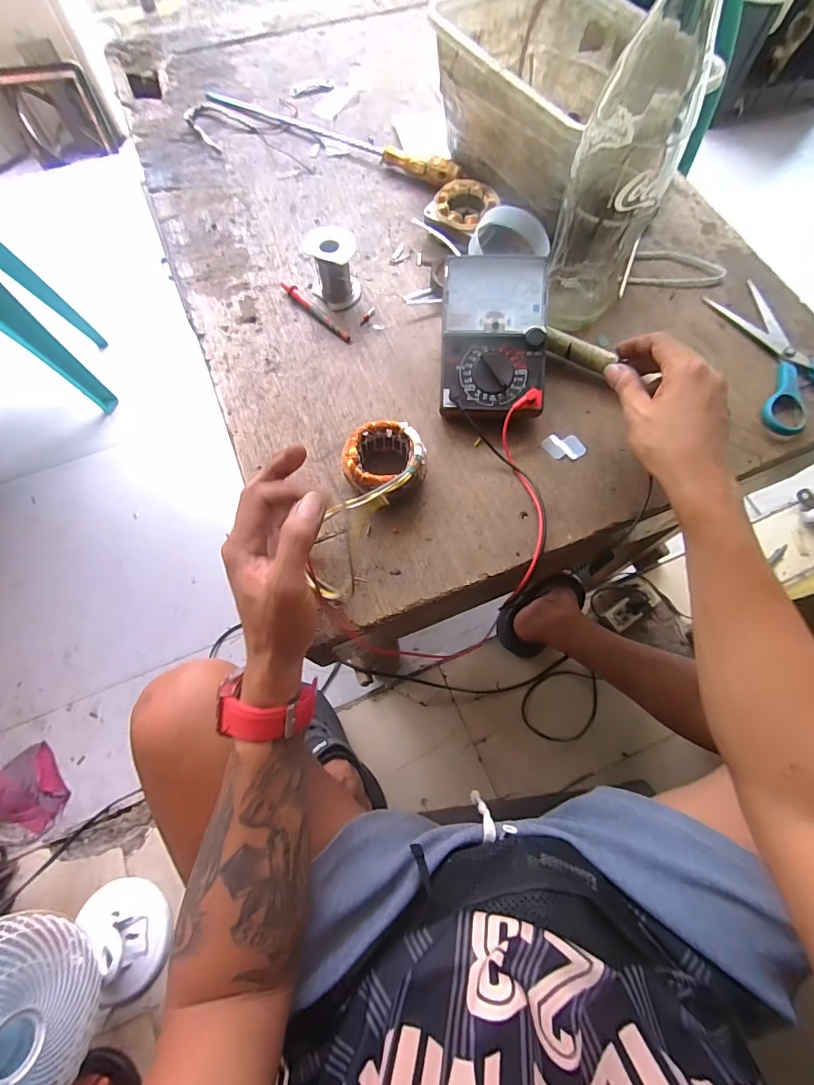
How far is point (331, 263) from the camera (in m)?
0.459
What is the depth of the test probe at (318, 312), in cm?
49.4
